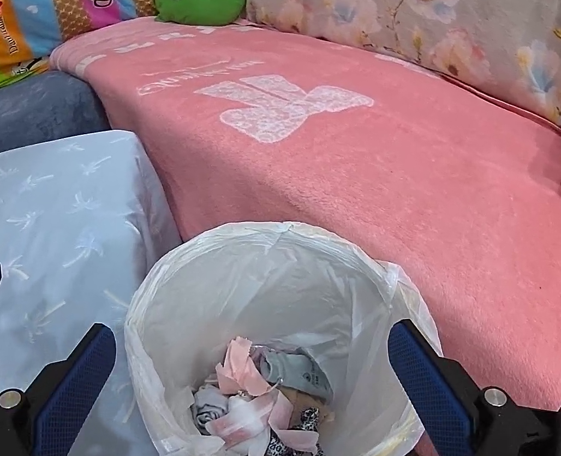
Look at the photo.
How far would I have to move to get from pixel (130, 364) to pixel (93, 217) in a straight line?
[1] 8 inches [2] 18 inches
[1]
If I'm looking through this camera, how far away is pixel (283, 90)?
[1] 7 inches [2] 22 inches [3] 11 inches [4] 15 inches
[2]
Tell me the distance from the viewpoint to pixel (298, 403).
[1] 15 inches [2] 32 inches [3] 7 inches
[1]
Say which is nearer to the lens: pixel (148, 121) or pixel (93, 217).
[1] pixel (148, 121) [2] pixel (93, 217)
[2]
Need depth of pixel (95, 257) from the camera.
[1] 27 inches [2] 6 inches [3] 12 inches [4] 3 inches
[3]
